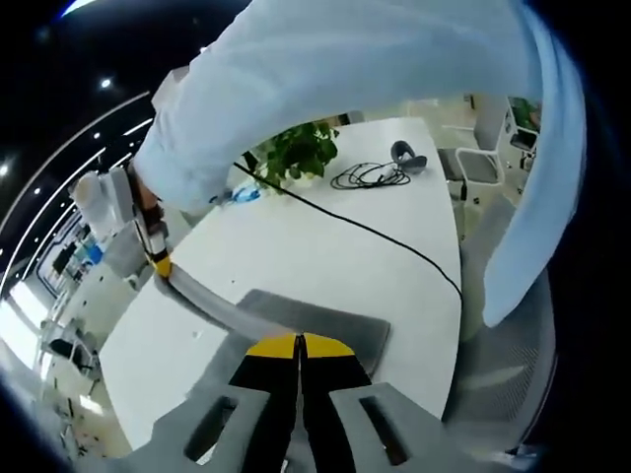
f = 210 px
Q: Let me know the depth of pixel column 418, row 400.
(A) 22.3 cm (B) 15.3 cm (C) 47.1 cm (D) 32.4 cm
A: (A) 22.3 cm
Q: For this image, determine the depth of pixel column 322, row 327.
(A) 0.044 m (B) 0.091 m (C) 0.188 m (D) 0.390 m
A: (D) 0.390 m
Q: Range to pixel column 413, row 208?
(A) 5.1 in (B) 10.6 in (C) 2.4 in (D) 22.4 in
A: (D) 22.4 in
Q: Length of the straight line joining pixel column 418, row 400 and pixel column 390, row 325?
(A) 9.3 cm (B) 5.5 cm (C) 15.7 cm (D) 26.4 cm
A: (C) 15.7 cm
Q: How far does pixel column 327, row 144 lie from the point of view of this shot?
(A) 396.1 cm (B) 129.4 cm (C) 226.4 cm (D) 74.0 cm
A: (D) 74.0 cm
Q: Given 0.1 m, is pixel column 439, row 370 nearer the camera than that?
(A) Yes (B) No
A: (B) No
